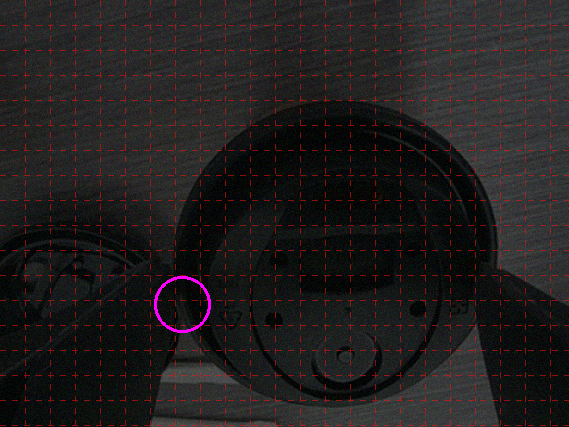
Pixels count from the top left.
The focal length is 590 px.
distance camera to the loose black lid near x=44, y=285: 27 centimeters
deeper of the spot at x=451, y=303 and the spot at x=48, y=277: the spot at x=48, y=277
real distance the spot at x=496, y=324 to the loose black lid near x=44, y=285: 21 centimeters
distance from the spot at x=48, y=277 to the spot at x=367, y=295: 18 centimeters
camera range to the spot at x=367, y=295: 15 centimeters
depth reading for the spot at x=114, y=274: 27 centimeters
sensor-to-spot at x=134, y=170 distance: 26 centimeters
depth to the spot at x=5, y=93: 25 centimeters
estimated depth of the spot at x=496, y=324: 13 centimeters
